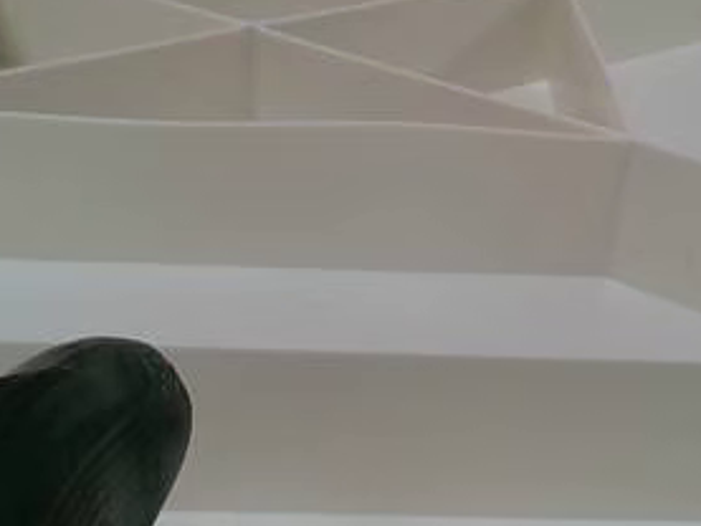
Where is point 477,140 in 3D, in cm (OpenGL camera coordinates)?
(2.2, 2.2, -18.0)

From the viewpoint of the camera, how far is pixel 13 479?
70 mm

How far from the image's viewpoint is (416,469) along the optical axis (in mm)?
141

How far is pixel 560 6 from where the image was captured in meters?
0.249

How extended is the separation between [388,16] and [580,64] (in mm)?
46

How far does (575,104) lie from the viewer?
23.1cm

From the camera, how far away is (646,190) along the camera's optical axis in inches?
7.14

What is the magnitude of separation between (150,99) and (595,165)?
9.0cm

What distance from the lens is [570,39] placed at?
0.803 feet

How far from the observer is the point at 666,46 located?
0.279m

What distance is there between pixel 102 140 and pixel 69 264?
25 millimetres

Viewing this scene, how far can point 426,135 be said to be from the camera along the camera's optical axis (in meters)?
0.180

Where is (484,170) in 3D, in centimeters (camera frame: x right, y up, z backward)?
(2.4, 1.6, -18.2)

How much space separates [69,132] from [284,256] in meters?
0.044

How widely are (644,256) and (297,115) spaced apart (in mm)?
77

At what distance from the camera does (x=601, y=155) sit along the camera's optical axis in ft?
0.590

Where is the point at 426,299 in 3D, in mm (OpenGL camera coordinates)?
(14, -7, -184)
